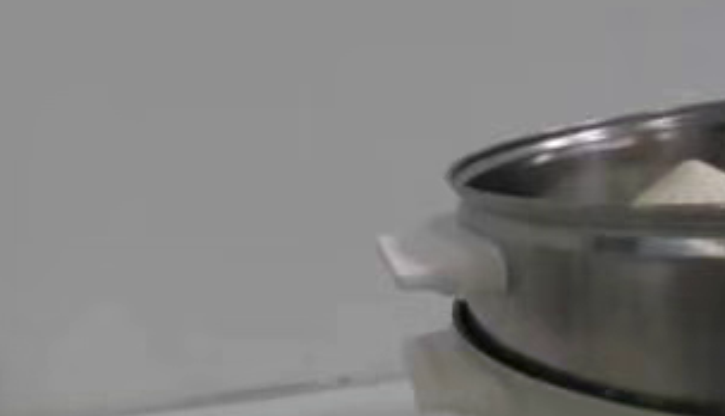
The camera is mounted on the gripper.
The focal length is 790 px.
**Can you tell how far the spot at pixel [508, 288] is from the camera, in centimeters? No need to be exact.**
33 centimeters.

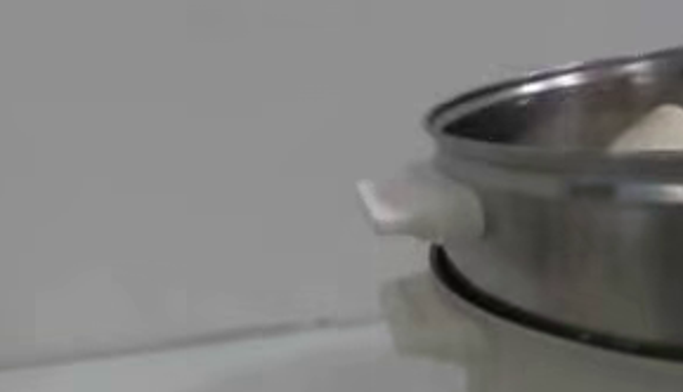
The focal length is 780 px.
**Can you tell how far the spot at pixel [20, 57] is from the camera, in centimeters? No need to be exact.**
63 centimeters.

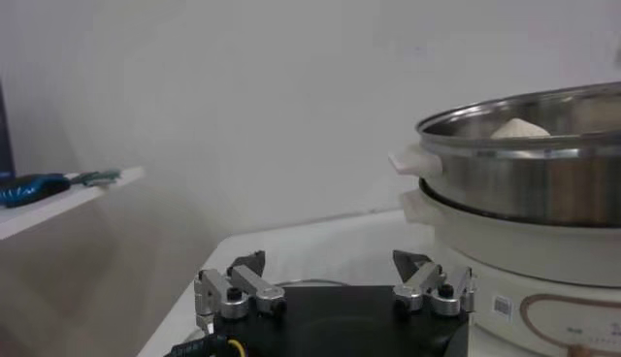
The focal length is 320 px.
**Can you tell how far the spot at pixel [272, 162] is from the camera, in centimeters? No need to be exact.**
70 centimeters.

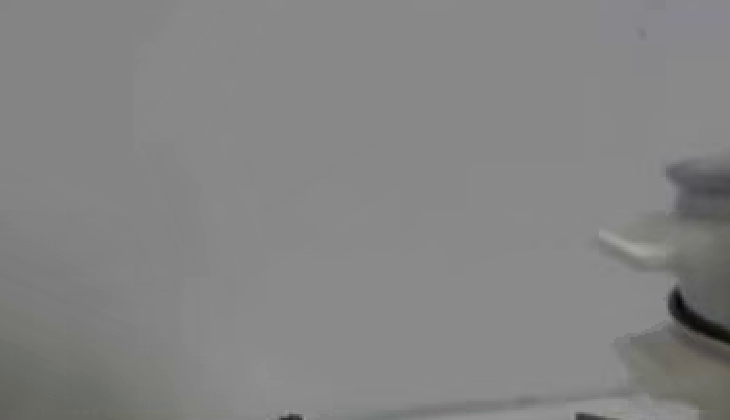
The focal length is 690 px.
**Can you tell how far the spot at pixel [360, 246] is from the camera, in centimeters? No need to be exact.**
63 centimeters.

